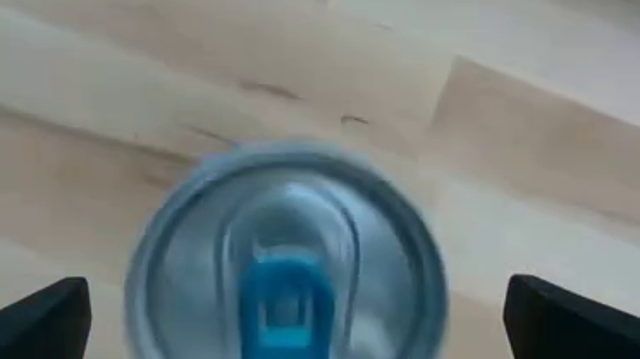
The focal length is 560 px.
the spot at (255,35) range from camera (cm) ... 23.4
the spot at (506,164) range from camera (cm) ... 24.8
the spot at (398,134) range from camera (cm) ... 24.2
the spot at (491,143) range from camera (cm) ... 24.7
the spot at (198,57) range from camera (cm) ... 23.2
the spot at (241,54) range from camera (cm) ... 23.3
